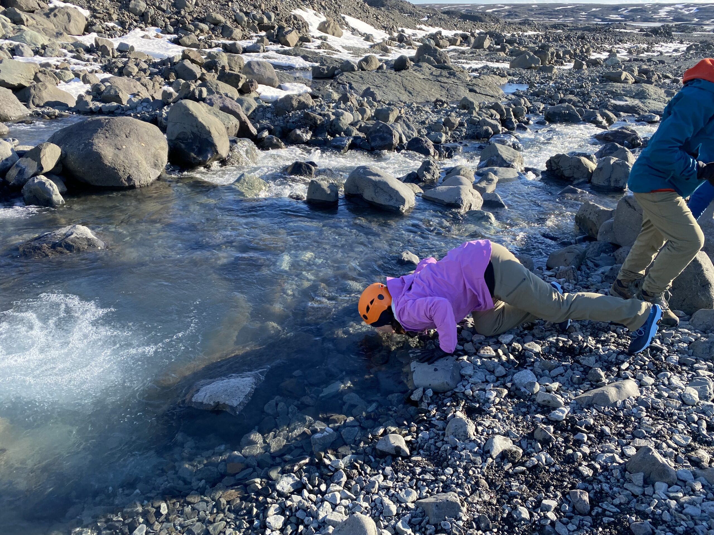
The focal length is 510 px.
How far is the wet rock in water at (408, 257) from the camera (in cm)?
704.3
